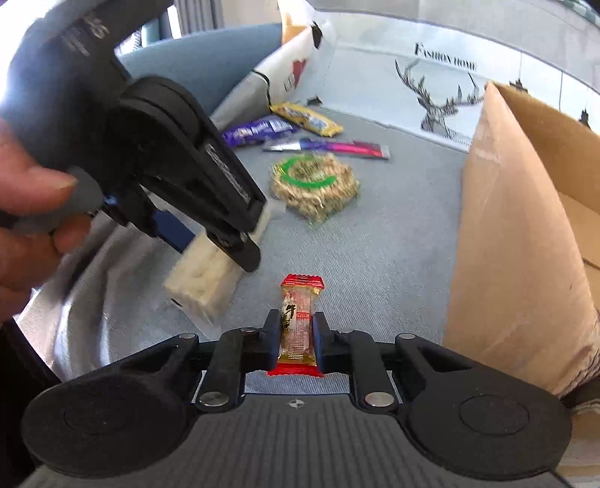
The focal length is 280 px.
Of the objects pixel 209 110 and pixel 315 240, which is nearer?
pixel 315 240

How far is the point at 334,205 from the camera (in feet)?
0.825

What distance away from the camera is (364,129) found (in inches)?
14.87

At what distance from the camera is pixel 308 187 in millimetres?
246

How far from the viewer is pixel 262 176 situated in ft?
0.997

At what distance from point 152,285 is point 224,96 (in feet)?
0.831

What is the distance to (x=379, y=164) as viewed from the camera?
0.320 metres

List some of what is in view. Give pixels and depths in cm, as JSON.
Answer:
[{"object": "cardboard box", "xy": [517, 240], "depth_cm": 9.7}, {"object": "small red-ended candy", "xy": [297, 322], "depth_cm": 14.0}, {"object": "grey cushion", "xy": [393, 233], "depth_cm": 24.1}]

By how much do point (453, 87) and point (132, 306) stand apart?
0.590 metres

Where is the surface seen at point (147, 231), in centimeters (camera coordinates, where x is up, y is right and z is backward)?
(1.4, -10.4, -17.4)

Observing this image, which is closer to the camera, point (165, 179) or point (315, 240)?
point (165, 179)

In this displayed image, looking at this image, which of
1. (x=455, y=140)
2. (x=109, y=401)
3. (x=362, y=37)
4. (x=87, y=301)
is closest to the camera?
(x=109, y=401)

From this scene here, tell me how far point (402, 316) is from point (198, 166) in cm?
16.3

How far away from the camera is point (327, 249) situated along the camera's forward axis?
0.753ft

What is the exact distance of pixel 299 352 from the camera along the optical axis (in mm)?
128

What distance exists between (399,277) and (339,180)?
0.107 m

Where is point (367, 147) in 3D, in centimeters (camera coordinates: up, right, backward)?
(13.2, 8.8, -33.0)

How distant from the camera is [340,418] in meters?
0.051
